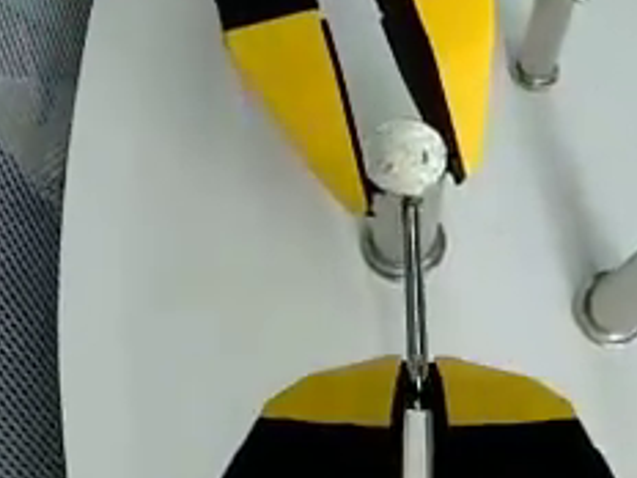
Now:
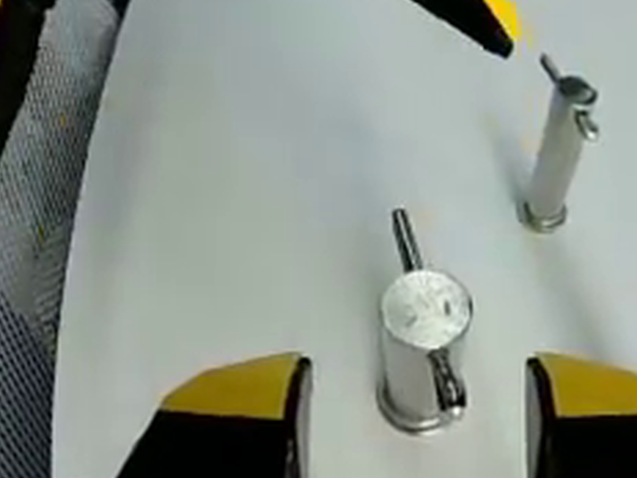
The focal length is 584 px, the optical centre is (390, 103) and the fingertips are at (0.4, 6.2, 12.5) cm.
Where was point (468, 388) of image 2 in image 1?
[448, 238]
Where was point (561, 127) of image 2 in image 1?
out of view
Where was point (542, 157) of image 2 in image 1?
[534, 17]
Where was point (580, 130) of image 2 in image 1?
out of view
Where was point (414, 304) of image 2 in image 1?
[393, 151]
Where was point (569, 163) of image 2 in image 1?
[561, 24]
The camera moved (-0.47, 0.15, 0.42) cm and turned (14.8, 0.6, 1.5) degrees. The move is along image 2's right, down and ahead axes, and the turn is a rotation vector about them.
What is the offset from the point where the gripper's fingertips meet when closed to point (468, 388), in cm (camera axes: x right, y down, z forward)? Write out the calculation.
Same point in image 1: (448, 238)
Lens distortion: too large to triangulate
Depth ≈ 16.3 cm
Right of the camera ≈ 2.4 cm
Down from the camera ≈ 8.8 cm
From the fingertips = (right, down, depth) - fingertips = (2.4, 8.8, 16.3) - (0.4, 6.2, 12.5) = (2.0, 2.6, 3.8) cm
Would closing now pinch that exact spot? no
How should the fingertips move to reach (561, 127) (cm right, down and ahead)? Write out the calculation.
Same point in image 1: out of view, so can't triangulate
Depth ≈ 17.2 cm
Right of the camera ≈ 5.2 cm
Down from the camera ≈ 0.7 cm
From the fingertips = (right, down, depth) - fingertips = (5.2, 0.7, 17.2) - (0.4, 6.2, 12.5) = (4.8, -5.5, 4.7) cm
Would closing now pinch that exact spot? no
